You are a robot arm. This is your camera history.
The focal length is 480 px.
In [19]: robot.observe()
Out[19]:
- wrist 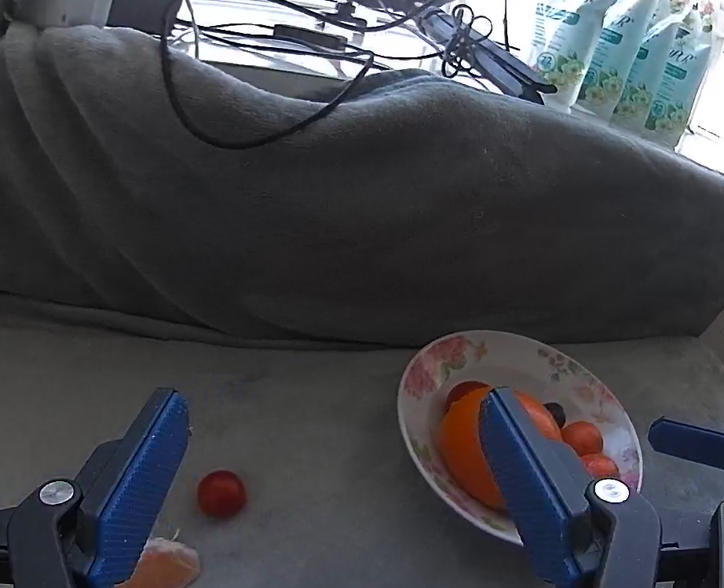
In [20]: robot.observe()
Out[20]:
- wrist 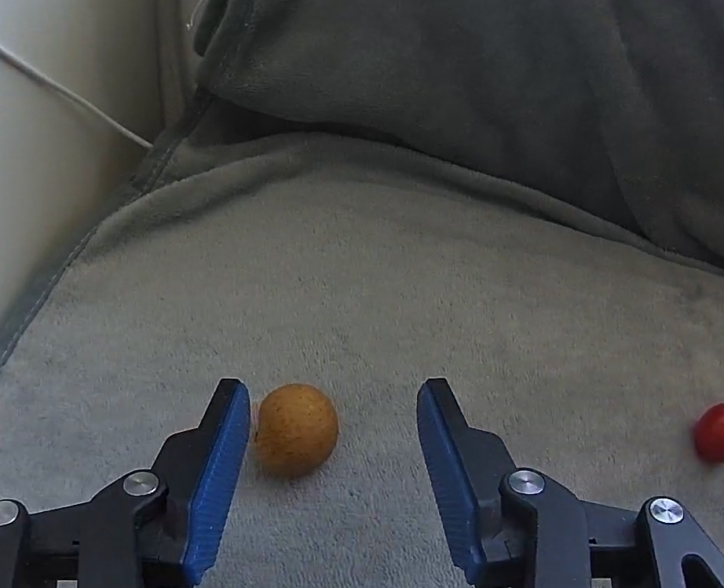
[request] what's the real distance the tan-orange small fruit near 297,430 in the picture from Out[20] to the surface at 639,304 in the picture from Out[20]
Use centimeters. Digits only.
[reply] 17.9
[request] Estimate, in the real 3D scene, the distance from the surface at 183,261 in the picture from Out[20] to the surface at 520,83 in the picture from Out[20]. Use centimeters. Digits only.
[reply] 17.1
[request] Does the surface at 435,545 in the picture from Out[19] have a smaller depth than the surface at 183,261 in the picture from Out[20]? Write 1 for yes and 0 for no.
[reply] 0
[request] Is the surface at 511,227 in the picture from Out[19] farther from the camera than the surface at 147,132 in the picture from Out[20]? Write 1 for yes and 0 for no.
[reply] 1
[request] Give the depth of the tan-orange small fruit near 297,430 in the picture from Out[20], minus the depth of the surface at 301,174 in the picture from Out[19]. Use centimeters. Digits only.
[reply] -12.1
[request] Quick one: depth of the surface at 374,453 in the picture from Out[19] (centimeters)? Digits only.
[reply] 28.4
